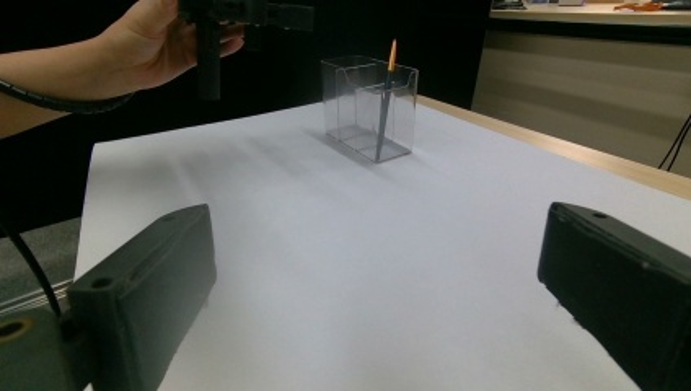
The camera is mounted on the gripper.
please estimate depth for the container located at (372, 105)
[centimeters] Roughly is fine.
I'd say 39 centimeters.
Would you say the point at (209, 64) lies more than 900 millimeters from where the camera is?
no
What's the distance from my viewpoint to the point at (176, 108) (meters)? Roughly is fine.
About 1.01 meters from the camera.
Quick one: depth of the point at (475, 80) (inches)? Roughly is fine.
Somewhere near 53 inches.
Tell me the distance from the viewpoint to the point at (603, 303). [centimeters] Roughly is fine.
I'd say 7 centimeters.
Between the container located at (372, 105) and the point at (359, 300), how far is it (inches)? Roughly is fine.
Close to 9 inches.
